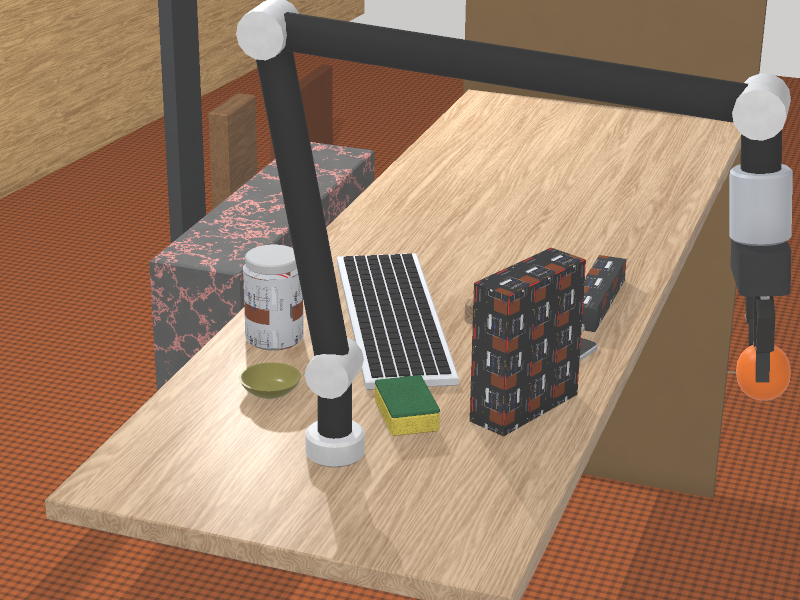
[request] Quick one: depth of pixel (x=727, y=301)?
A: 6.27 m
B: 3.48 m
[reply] B
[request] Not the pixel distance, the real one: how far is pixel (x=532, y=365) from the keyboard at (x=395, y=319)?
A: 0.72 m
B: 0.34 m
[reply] B
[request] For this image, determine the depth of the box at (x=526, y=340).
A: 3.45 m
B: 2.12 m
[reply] B
